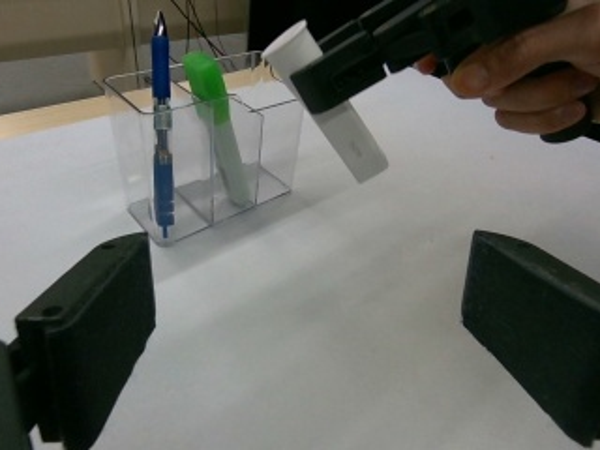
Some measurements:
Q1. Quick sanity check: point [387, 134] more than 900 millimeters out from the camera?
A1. No

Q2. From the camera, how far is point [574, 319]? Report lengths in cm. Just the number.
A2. 7.2

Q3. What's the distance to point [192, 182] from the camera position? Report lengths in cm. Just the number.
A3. 26.6

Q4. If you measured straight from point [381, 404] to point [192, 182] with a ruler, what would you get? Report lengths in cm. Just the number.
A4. 17.5

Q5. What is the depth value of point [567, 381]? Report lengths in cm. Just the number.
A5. 7.5

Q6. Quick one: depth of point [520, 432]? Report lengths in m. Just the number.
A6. 0.216

